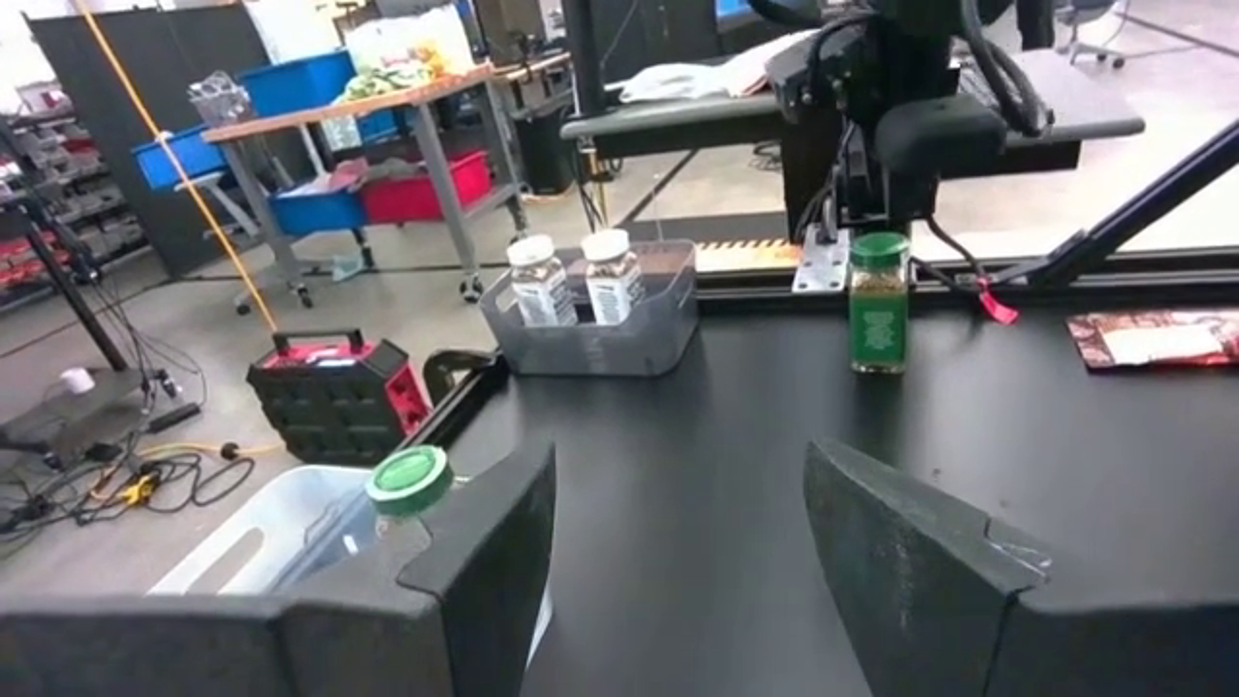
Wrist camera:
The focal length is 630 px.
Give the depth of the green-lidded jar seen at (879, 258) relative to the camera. ~46.7 centimetres
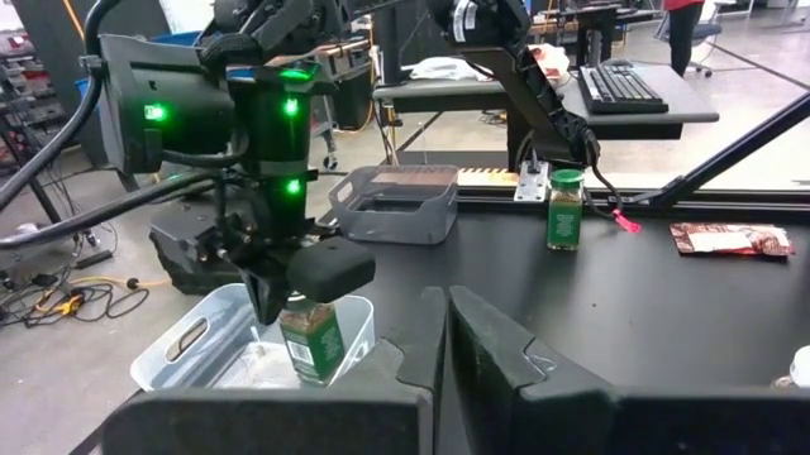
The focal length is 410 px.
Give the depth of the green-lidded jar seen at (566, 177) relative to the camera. ~55.4 centimetres
